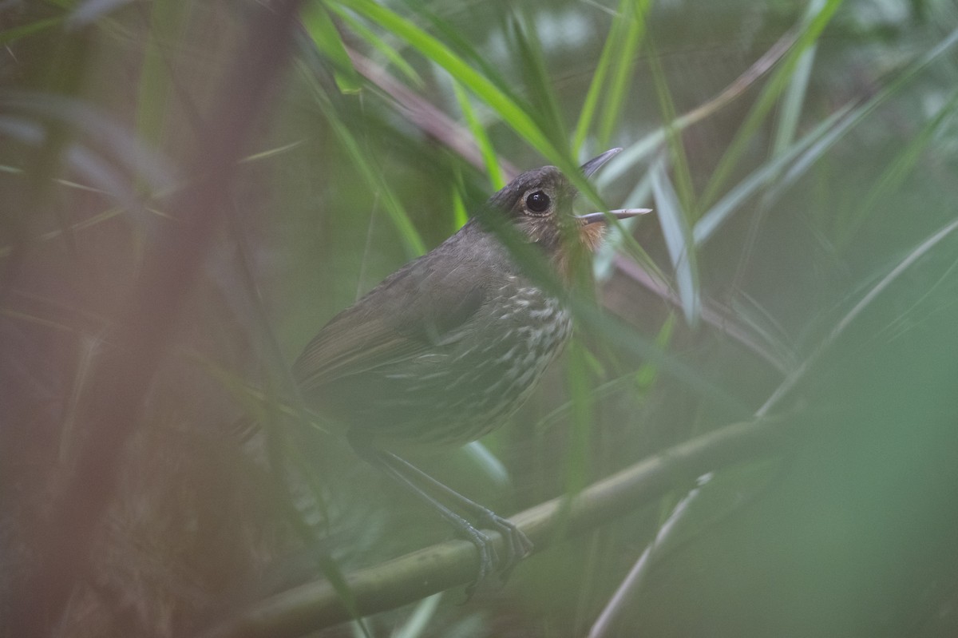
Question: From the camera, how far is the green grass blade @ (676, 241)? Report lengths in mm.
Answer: 540 millimeters.

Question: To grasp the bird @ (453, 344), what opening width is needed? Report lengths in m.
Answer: 0.077 meters.

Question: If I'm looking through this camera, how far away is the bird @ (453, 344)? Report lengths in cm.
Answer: 52.6 centimeters.

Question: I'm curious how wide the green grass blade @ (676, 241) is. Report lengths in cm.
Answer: 1.0 centimeters.

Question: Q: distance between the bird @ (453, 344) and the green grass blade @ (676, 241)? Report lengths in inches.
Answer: 4.1 inches.

